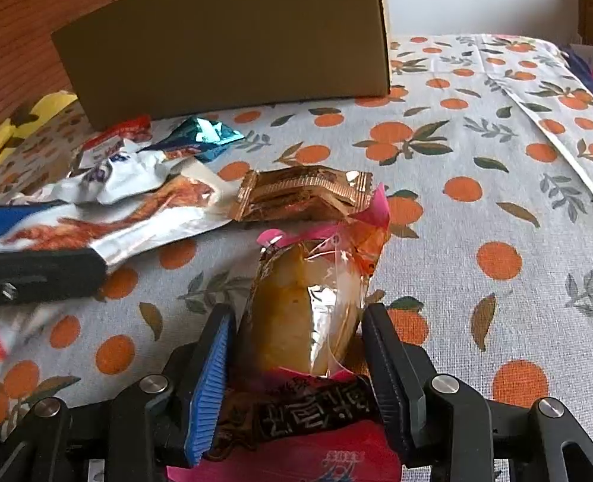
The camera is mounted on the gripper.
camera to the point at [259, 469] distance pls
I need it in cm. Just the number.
8.6

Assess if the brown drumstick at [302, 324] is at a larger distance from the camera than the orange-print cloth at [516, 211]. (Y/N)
N

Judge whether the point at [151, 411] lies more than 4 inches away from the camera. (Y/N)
N

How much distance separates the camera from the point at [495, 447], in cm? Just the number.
6.2

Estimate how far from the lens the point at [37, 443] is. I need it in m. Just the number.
0.053

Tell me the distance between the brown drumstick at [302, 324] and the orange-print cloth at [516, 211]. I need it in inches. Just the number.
4.7

